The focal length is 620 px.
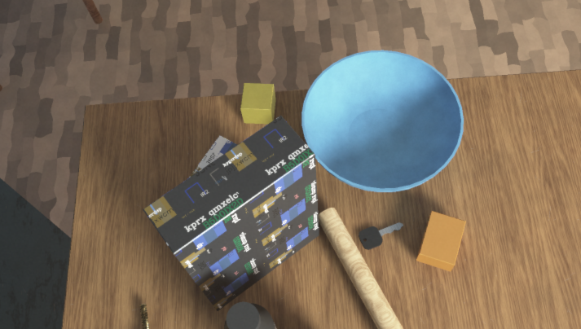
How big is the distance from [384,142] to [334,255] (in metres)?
0.162

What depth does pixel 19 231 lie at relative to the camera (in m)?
1.126

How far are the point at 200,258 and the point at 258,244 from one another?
8.9cm

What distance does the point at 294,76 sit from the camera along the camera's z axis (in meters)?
1.923

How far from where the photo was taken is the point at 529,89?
82.3cm

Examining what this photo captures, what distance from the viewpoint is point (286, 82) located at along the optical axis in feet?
6.286

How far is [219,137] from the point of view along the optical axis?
0.787 m

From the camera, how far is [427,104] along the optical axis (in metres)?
0.802

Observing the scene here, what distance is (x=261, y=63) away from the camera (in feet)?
6.403

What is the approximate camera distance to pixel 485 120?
80.7 cm

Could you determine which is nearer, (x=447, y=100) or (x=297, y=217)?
(x=297, y=217)

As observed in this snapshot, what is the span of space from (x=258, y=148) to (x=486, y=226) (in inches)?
13.23

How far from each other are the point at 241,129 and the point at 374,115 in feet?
0.575

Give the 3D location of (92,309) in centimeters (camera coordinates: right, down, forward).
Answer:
(-23.0, 16.8, 73.2)

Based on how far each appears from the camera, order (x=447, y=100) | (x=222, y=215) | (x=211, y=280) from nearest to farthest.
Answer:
(x=222, y=215), (x=211, y=280), (x=447, y=100)

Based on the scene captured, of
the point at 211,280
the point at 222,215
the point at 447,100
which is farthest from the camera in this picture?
the point at 447,100

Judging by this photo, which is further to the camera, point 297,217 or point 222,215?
point 297,217

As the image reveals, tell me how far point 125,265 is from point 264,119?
0.250 metres

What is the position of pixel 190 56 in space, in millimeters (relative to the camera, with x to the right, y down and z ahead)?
(-317, -341, 1977)

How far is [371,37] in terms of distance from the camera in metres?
1.969

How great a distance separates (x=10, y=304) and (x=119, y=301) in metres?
0.448

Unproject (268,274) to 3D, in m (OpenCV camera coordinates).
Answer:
(-0.026, 0.130, 0.737)
